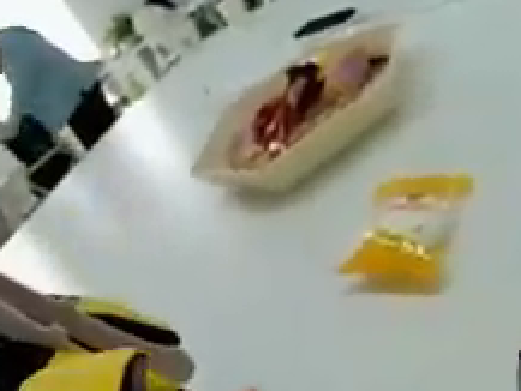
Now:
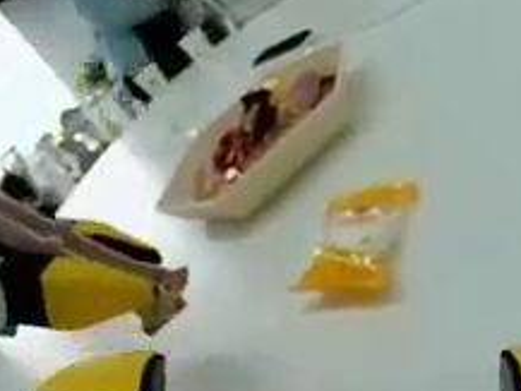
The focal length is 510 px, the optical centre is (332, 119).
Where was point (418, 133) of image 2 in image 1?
[471, 126]
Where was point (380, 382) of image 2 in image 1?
[427, 369]
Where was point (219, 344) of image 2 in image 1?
[257, 316]
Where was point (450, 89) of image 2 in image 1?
[504, 87]
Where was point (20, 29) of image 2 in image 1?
out of view
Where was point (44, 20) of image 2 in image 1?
out of view
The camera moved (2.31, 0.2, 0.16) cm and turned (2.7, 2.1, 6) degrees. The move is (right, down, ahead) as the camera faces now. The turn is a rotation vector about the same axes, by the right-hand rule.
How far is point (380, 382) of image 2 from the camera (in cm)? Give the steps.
Match in image 1: (427, 369)
Lens distortion: too large to triangulate
Estimated depth ~ 17.7 cm
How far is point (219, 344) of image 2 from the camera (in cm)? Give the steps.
Match in image 1: (257, 316)
Lens distortion: too large to triangulate
Estimated depth ~ 26.2 cm
